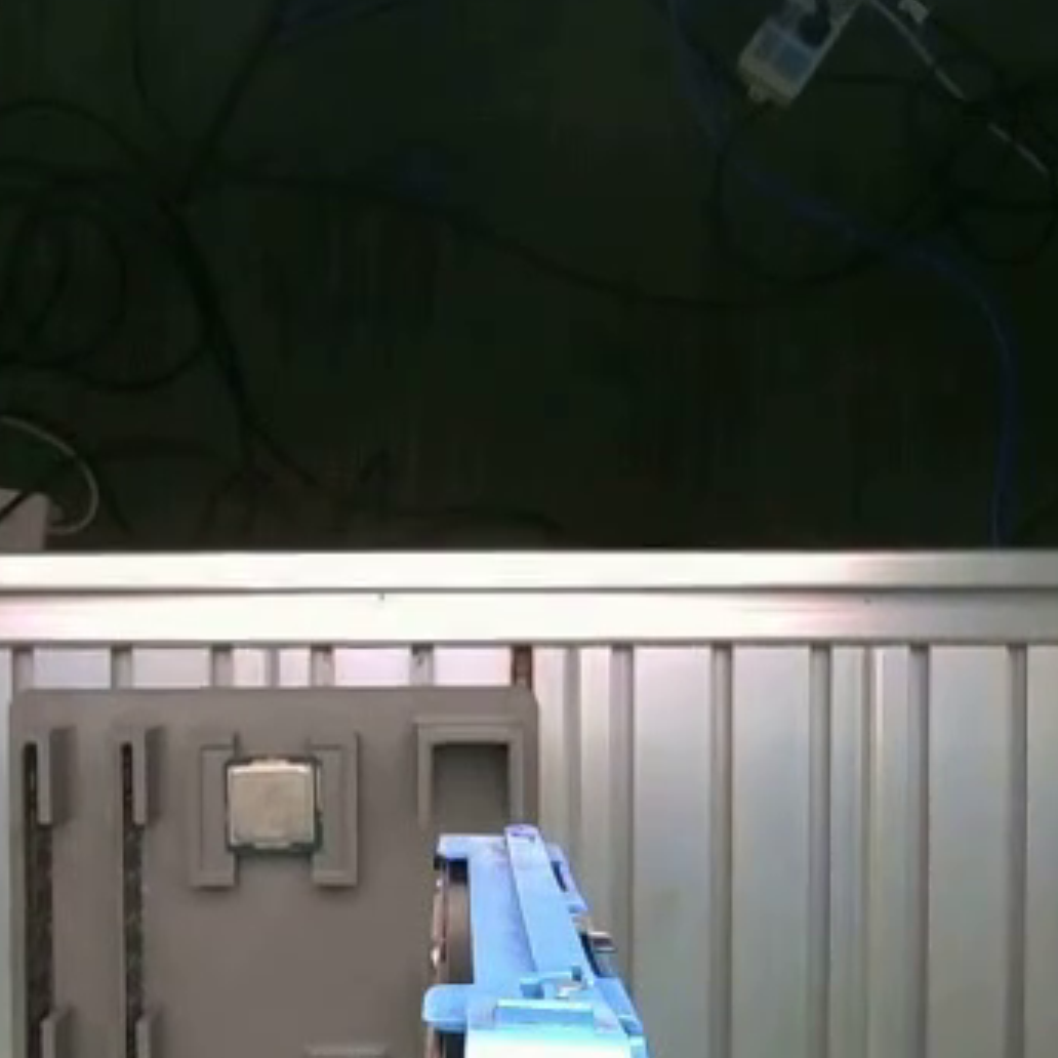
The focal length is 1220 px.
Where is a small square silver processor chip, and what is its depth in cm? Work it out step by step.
Pixel: (272, 791)
Opposite edges: (229, 805), (318, 805)
Size in pixels = 318 - 229 = 89 px
Real size ≈ 3.4 cm
Depth = focal length · real size / size in pixels = 1220 · 3.4 / 89 = 46.6 cm
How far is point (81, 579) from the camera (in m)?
0.48
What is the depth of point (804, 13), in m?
1.31
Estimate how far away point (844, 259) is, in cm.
133.1
